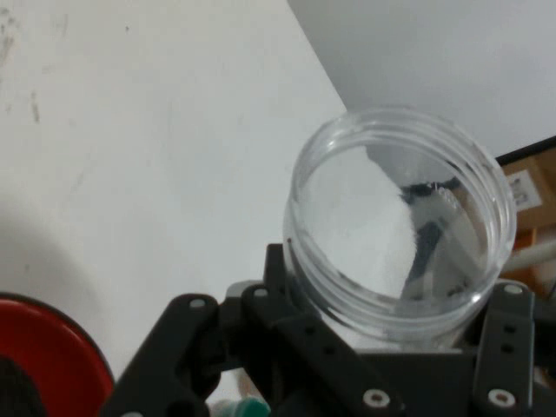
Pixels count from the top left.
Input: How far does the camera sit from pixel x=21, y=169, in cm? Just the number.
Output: 40.1
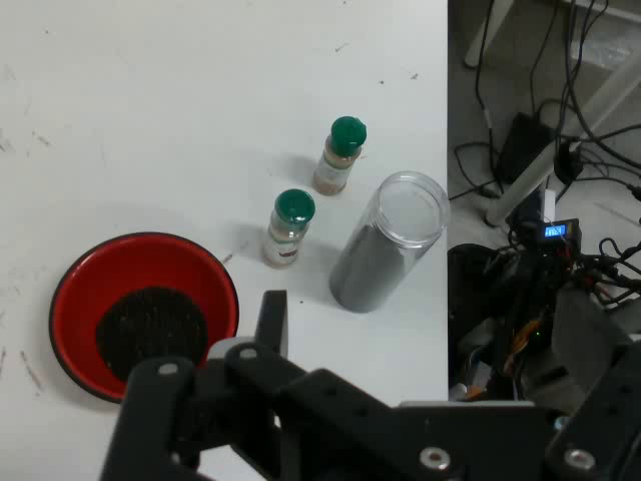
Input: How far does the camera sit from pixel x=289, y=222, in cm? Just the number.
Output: 54.4
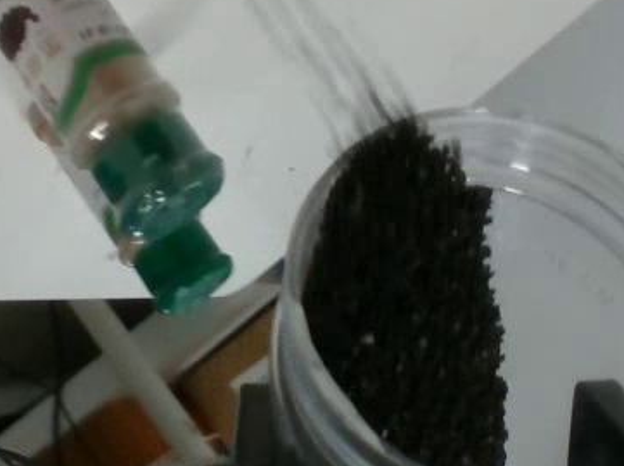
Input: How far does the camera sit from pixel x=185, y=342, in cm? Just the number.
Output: 131.6
